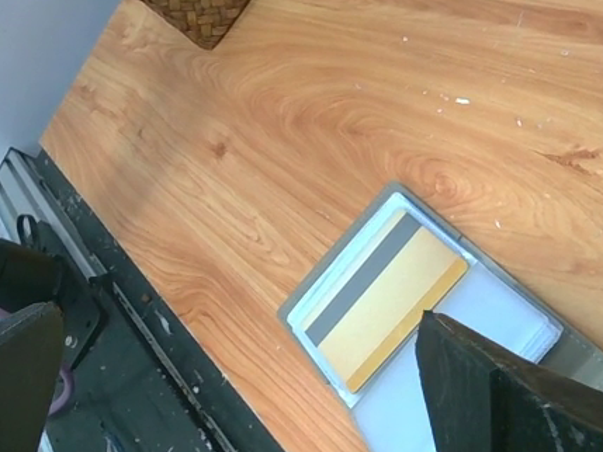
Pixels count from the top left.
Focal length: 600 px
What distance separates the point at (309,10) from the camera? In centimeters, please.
46 centimeters
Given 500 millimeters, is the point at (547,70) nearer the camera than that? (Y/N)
Y
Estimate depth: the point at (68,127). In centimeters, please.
68 centimeters
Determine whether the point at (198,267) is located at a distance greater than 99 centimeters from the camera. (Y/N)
N
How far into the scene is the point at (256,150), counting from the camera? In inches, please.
17 inches
